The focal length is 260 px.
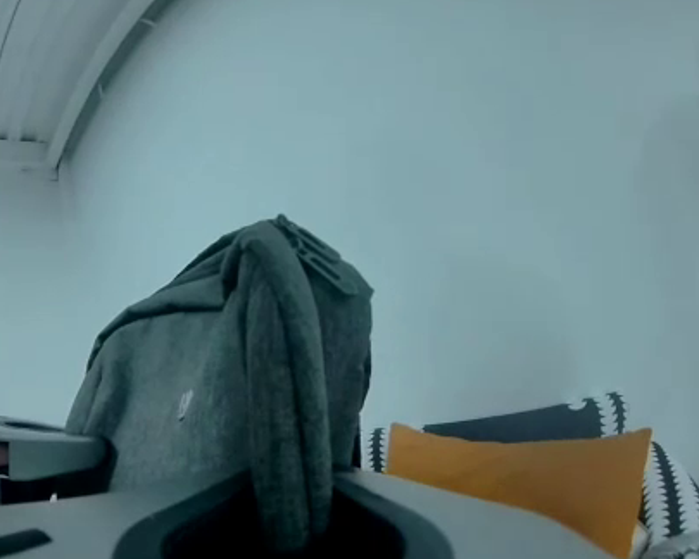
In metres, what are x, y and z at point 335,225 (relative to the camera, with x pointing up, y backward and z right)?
(0.136, -0.663, -0.032)

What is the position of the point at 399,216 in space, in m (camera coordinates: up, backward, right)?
(0.144, -0.616, 0.116)

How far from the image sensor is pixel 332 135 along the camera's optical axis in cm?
65.5

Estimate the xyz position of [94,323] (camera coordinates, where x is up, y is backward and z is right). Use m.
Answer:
(-0.219, -1.168, -1.634)

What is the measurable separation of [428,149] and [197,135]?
30.16 inches

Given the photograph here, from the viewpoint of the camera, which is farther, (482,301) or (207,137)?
(207,137)

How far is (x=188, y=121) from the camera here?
0.812 metres

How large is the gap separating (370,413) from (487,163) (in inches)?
26.07

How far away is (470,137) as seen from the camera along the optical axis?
0.559m

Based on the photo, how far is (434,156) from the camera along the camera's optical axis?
586 millimetres

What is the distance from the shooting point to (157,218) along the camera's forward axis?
885 millimetres

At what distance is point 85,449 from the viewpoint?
0.085m

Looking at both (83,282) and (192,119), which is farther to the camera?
(83,282)

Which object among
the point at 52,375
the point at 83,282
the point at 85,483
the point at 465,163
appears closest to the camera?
the point at 85,483

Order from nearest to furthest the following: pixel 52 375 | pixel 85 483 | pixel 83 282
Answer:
pixel 85 483 < pixel 52 375 < pixel 83 282

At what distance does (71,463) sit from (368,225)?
64.6cm

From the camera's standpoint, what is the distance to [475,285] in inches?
22.51

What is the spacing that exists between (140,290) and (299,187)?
899mm

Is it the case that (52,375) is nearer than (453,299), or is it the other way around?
(453,299)

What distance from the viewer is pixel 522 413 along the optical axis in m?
0.529

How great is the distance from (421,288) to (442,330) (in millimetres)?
105

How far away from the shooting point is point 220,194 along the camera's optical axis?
0.775 metres

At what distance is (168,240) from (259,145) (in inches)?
20.45
